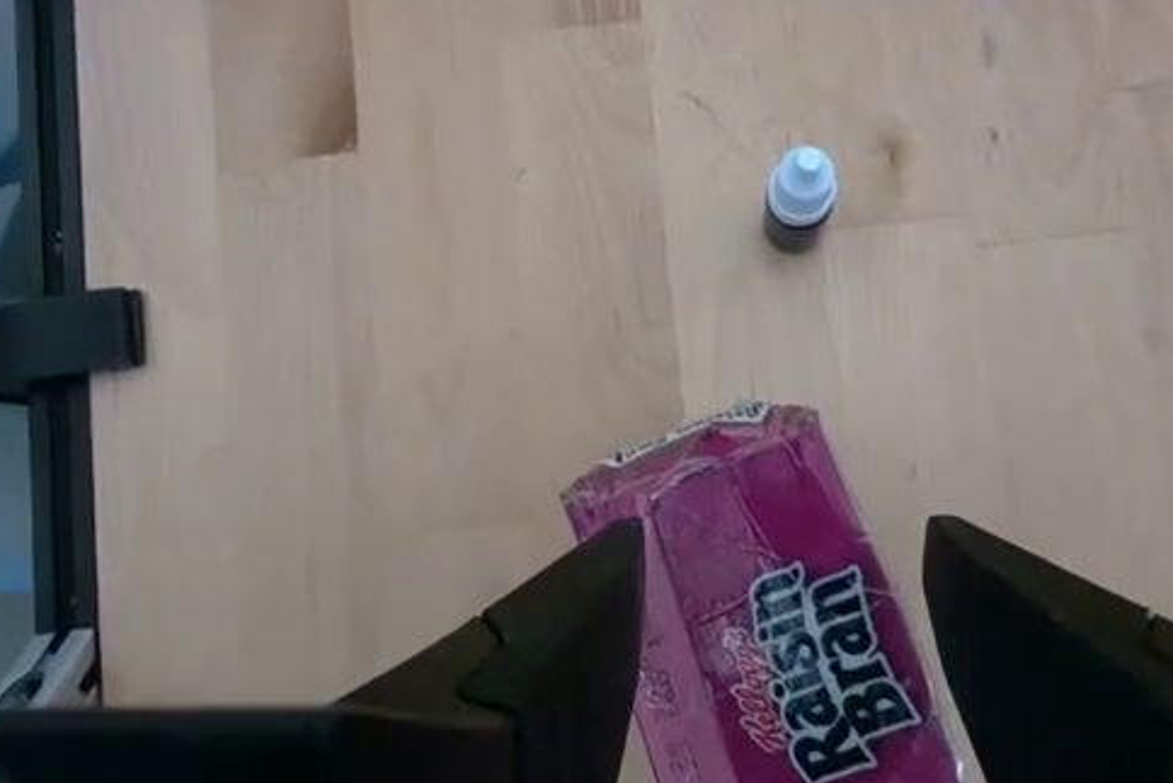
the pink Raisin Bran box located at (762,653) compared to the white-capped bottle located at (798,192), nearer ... the pink Raisin Bran box
